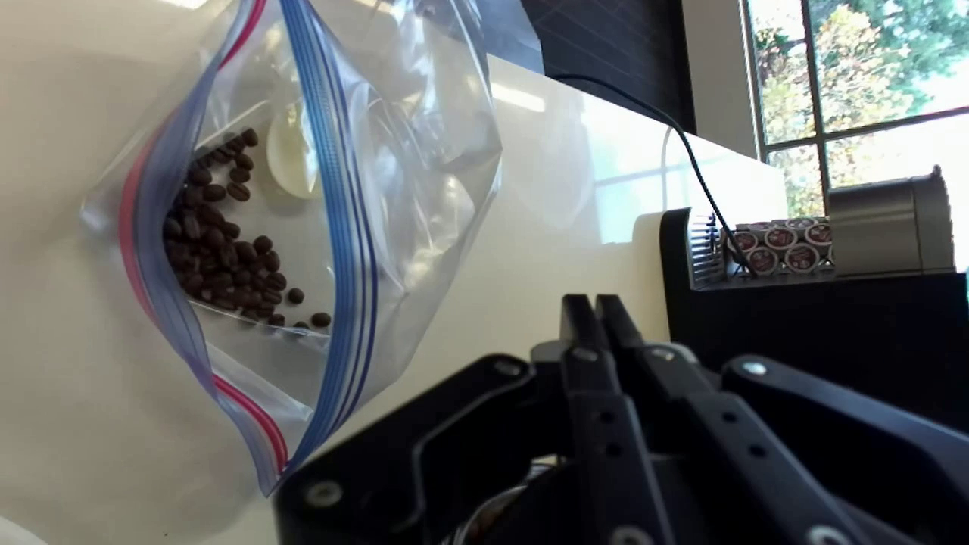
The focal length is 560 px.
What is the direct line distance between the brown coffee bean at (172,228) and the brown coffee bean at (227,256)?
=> 1.0 inches
